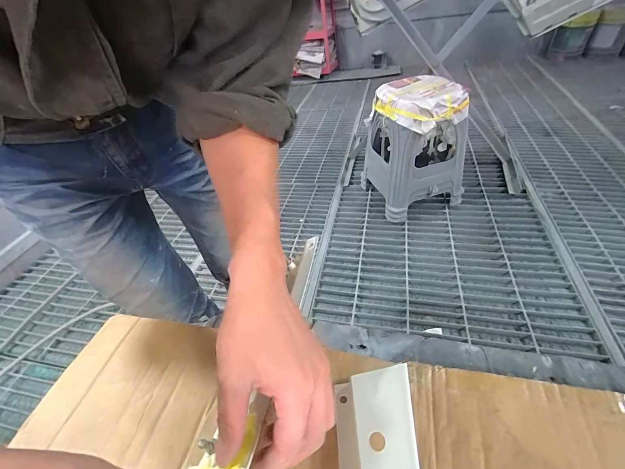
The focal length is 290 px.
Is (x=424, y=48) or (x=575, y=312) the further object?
(x=424, y=48)

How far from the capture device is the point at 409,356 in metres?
0.299

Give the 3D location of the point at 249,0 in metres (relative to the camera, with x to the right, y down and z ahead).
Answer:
(-0.047, -0.173, 0.216)

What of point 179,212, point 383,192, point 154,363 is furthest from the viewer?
point 383,192

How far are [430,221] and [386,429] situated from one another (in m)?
1.310

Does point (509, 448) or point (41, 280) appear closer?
point (509, 448)

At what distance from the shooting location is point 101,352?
0.329m

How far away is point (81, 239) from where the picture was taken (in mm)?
429

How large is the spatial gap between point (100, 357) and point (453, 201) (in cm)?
145.3

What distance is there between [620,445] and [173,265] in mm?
635

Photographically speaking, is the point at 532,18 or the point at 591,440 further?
the point at 532,18

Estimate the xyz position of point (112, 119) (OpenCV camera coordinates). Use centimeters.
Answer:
(-26.1, -15.0, 38.0)

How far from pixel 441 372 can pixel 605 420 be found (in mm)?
125

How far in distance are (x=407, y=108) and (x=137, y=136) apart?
0.959 meters

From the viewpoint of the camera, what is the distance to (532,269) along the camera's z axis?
109.7 cm

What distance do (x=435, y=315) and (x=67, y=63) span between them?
1.083m

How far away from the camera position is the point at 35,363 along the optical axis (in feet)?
3.400

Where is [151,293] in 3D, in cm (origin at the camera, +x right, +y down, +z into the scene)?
(-29.8, 10.9, 54.1)

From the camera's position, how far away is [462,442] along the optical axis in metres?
0.240

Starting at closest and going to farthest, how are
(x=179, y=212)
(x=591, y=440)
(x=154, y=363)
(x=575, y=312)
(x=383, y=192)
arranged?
(x=591, y=440)
(x=154, y=363)
(x=179, y=212)
(x=575, y=312)
(x=383, y=192)

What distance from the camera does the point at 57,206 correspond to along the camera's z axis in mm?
398

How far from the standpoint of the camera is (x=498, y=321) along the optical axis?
37.87 inches

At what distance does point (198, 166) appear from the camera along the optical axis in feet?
1.587
